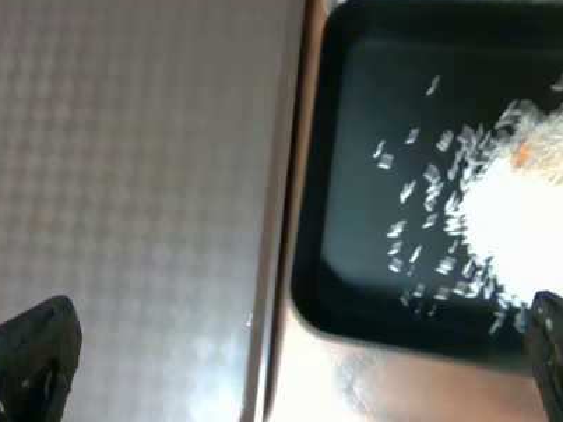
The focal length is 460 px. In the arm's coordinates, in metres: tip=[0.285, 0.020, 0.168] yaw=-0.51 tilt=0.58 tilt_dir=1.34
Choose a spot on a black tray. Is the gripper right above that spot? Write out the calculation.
Black tray: at (498, 49)
Where the gripper would land: (348, 263)
Gap right in the picture ~ 0.090 m
Gap up in the picture ~ 0.128 m
Picture right, in the arm's axes = (cos(yaw), sin(yaw)) = (cos(-0.51), sin(-0.51)) = (0.873, -0.488)
Picture up, in the arm's axes = (-sin(yaw), cos(yaw)) = (0.488, 0.873)
Move = gap right * picture right + gap up * picture up = 0.090 * (0.873, -0.488) + 0.128 * (0.488, 0.873) = (0.141, 0.068) m
Goal = tip + move = (0.285, 0.020) + (0.141, 0.068) = (0.426, 0.088) m
Distance to move = sqrt(0.141**2 + 0.068**2) = 0.157 m
Lined up (within 0.02 m)? 0.157 >= 0.02, so no
